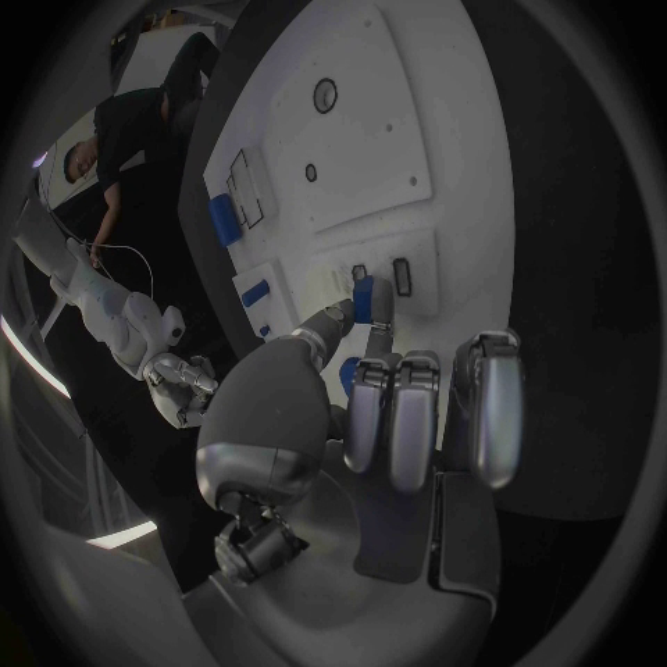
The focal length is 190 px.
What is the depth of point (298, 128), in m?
0.121
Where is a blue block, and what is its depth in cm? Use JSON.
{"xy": [221, 209], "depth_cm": 22.2}
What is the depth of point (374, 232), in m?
0.139
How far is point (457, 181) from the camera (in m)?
0.086
